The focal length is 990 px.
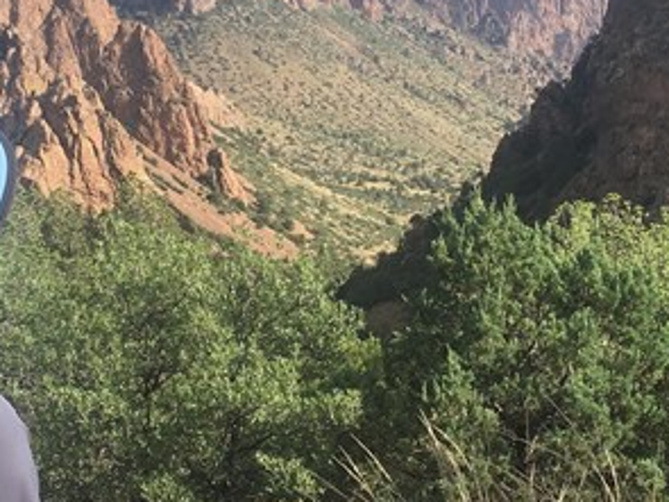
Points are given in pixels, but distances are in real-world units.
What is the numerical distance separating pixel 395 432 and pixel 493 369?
1.99 m

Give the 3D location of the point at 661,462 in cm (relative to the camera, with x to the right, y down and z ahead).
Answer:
(498, 322, 1537)

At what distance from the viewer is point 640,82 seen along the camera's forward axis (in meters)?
51.5

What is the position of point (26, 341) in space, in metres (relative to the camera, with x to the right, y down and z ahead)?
(-7.01, 2.06, 22.30)

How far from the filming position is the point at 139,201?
252ft

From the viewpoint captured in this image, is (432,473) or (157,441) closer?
(432,473)

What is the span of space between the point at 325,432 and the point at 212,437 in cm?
240

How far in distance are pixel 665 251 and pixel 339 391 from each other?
10.5 meters

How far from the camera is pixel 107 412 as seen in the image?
20.1m

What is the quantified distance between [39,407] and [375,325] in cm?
2281

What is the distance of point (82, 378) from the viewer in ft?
74.3

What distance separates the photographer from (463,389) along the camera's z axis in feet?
49.8

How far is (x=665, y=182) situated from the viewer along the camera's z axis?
46285 millimetres

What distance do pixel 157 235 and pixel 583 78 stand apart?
129ft

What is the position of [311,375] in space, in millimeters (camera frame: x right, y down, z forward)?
(-561, 3022, 24050)

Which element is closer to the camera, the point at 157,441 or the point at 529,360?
the point at 529,360

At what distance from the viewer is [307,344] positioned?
24.6 m

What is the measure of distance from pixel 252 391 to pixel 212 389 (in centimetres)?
83

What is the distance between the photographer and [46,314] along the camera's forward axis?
2391 centimetres

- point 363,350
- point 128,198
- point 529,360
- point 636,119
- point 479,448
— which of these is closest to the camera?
point 479,448

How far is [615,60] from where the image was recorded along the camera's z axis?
54450 mm

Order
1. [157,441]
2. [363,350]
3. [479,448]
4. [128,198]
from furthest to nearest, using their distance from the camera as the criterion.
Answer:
[128,198], [363,350], [157,441], [479,448]

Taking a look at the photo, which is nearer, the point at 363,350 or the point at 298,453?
the point at 298,453
